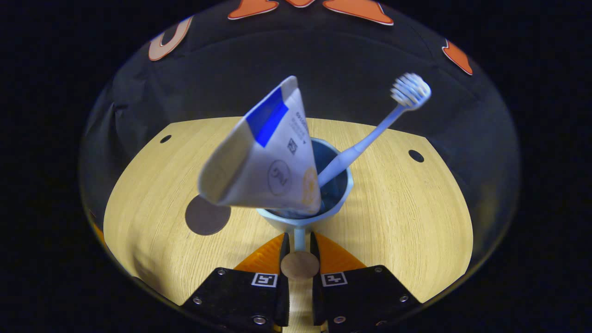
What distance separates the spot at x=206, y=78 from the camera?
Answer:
about 31.9 cm
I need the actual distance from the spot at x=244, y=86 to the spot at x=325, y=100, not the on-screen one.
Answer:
about 24.4 cm
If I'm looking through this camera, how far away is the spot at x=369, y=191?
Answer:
about 26.6 cm
